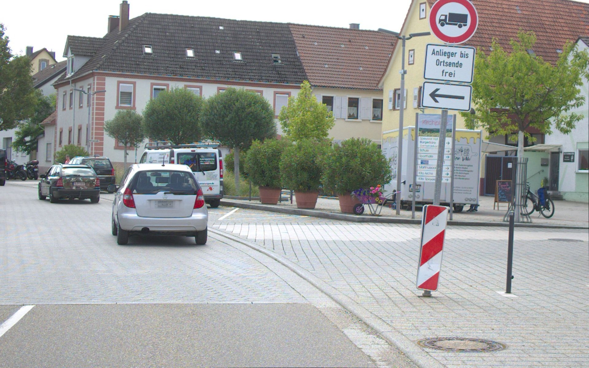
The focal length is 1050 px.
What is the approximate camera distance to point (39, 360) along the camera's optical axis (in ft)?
26.8

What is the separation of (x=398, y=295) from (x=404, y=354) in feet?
13.1

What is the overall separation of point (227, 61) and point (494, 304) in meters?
61.7

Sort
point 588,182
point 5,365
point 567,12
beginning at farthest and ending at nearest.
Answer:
point 567,12, point 588,182, point 5,365

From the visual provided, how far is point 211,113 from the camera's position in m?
41.8

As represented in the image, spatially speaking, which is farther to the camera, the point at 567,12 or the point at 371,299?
the point at 567,12

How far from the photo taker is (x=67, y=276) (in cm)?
1479

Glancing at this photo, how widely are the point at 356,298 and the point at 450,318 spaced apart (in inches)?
69.3

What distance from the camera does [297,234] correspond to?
2315 cm

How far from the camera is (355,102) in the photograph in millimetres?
74354

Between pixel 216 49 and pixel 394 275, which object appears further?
pixel 216 49

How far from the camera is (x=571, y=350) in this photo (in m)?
8.84

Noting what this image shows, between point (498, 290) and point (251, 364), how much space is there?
6.08 metres

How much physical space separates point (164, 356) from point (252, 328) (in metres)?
1.61

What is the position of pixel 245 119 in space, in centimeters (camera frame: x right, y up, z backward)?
(-180, 231, -4042)

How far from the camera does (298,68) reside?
2907 inches

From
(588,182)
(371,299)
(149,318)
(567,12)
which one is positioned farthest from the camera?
(567,12)

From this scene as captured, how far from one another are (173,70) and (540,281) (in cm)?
5767

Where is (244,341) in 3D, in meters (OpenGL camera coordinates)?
(-0.42, -1.39, -9.15)

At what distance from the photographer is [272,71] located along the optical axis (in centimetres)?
7290

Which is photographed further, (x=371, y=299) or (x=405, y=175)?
(x=405, y=175)

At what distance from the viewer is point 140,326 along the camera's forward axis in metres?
9.92

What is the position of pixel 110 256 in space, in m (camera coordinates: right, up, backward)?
(-3.13, -1.30, -18.07)
